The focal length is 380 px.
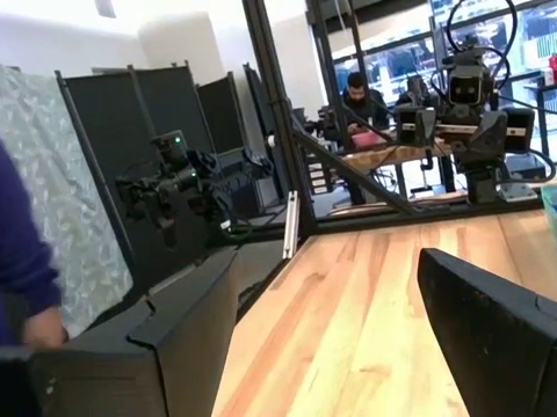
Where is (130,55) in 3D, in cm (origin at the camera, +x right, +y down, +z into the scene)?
(-151.9, -158.7, 396.8)

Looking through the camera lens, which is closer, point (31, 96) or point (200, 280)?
point (200, 280)

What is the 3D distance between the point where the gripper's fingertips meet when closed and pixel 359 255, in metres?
0.576

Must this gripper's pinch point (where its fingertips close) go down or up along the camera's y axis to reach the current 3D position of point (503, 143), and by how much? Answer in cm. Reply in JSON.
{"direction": "up", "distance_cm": 10.9}

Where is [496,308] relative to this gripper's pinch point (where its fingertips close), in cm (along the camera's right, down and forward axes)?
(2.7, 0.3, -3.4)

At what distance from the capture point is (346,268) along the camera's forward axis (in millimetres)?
630

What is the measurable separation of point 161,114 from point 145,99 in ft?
0.604

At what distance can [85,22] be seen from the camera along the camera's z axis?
3.538 m

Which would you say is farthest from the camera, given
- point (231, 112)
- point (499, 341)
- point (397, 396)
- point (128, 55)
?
point (128, 55)

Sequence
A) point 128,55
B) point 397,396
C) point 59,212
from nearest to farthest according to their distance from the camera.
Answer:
point 397,396, point 59,212, point 128,55

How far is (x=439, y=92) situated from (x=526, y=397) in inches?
23.18

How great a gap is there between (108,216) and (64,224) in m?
0.469

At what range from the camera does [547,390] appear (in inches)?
2.41

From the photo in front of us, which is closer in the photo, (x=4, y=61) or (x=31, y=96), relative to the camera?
(x=31, y=96)

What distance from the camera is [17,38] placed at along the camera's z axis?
2974 mm

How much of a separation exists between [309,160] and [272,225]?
207 mm

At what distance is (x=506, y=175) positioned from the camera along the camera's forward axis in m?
0.686

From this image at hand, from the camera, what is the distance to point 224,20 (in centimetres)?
387.9

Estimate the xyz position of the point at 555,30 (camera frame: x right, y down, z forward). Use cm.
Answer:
(288.3, -185.6, 371.5)

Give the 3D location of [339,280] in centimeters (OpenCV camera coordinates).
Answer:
(9.6, 11.3, 58.9)

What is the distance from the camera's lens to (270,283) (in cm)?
65.1

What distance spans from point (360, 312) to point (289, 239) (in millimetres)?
303

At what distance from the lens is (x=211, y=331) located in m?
0.083

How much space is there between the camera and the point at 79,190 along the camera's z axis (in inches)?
104.59

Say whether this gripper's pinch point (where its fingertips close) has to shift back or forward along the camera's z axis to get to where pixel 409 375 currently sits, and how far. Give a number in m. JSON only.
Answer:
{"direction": "forward", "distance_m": 0.248}

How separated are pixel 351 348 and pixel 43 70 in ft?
11.647
